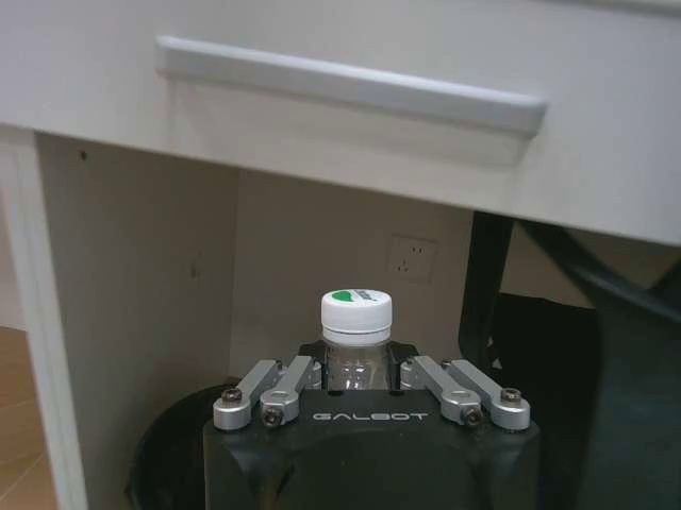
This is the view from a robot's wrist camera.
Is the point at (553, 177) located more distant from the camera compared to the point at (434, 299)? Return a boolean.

False

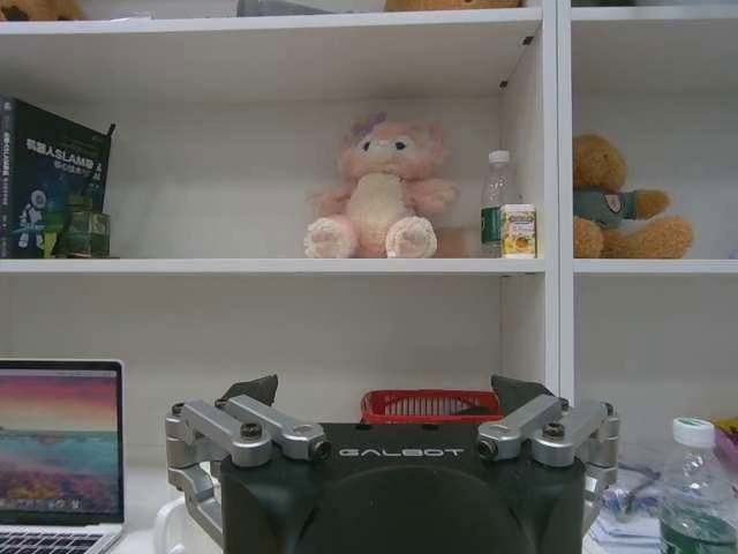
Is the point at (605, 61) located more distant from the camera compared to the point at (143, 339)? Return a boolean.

False

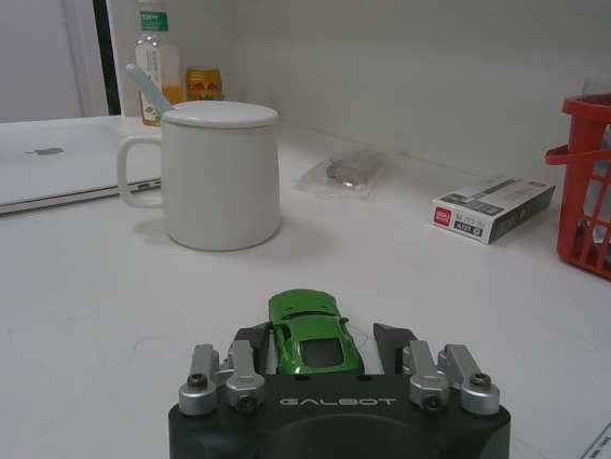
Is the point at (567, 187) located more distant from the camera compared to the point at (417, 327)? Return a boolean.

True

